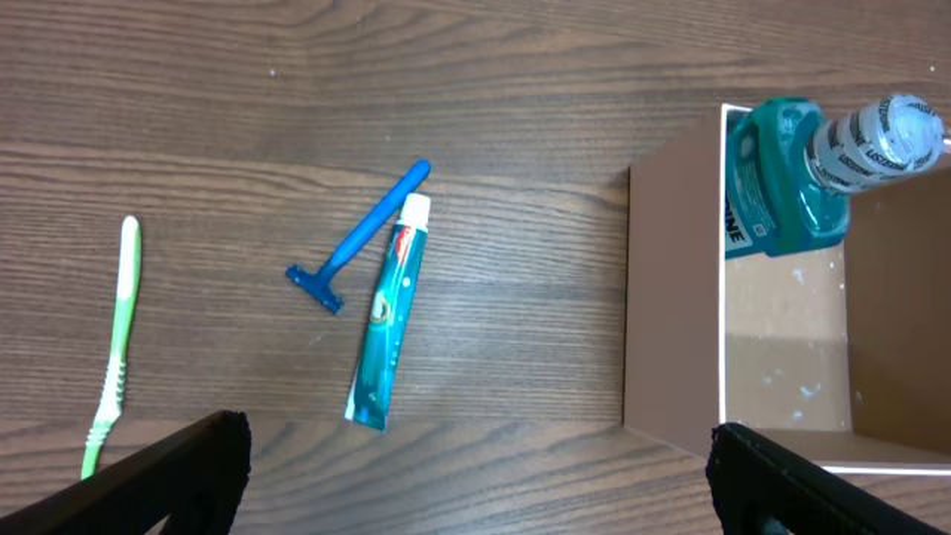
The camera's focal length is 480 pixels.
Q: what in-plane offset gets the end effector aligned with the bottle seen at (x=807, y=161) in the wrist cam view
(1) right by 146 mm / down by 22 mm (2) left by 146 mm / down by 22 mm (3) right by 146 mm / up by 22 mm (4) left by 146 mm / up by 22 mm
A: 3
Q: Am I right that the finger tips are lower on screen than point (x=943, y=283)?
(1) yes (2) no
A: 1
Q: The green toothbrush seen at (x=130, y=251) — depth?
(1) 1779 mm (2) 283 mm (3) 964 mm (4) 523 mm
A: 2
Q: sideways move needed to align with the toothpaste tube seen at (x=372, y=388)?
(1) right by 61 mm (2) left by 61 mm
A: 2
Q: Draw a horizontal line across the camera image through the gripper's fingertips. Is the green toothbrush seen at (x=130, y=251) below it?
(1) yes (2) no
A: 2
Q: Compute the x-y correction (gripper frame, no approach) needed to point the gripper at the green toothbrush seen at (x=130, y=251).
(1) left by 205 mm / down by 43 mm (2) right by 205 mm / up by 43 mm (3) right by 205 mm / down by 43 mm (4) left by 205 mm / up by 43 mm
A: 1
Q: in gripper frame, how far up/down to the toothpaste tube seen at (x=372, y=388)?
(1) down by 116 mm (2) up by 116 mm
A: 1
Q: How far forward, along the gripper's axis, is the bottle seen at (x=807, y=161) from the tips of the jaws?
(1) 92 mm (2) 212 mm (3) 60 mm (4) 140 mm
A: 4
